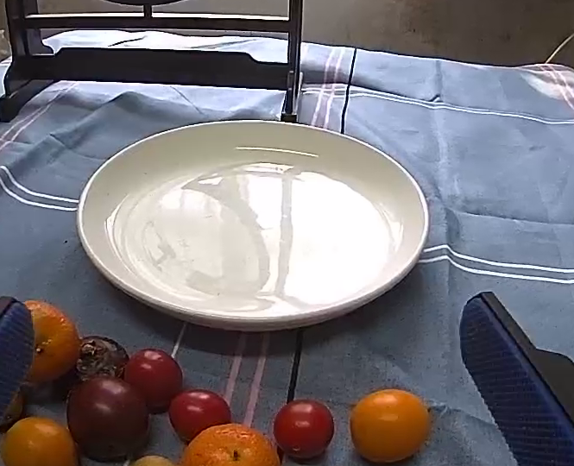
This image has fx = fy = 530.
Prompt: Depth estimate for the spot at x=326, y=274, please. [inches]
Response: about 14.1in

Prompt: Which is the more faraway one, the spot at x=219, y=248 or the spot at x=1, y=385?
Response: the spot at x=219, y=248

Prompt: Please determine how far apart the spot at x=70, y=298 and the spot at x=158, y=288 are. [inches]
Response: about 2.5in

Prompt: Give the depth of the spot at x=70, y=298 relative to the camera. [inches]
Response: about 13.1in

